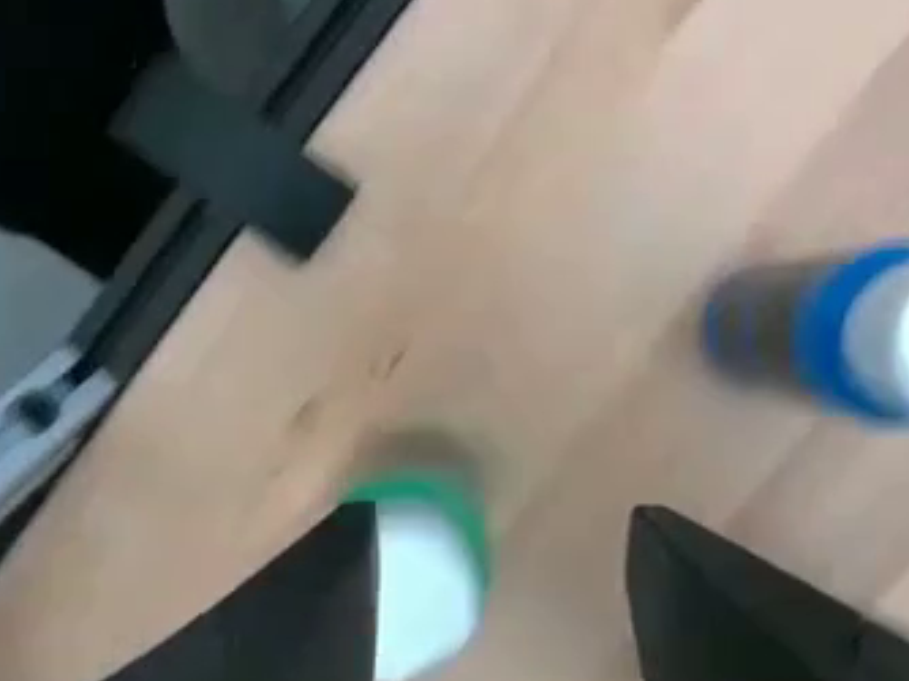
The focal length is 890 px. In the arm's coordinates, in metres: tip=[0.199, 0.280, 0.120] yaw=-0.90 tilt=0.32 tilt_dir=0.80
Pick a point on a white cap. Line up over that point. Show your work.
White cap: at (420, 578)
Where the gripper would land: (494, 480)
Gap right in the image ≈ -0.015 m
Gap up in the image ≈ -0.007 m
Image right, in the arm's axes = (cos(yaw), sin(yaw)) = (cos(-0.90), sin(-0.90)) = (0.622, -0.783)
Image up, in the arm's axes = (-sin(yaw), cos(yaw)) = (0.783, 0.622)
Move = gap right × image right + gap up × image up = -0.015 × (0.622, -0.783) + (-0.007) × (0.783, 0.622) = (-0.015, 0.007) m
New position = tip + move = (0.199, 0.280) + (-0.015, 0.007) = (0.184, 0.287) m
Distance to move = √((-0.015)² + 0.007²) = 0.017 m
Lined up already (within 0.02 m)? 0.017 < 0.02, so yes
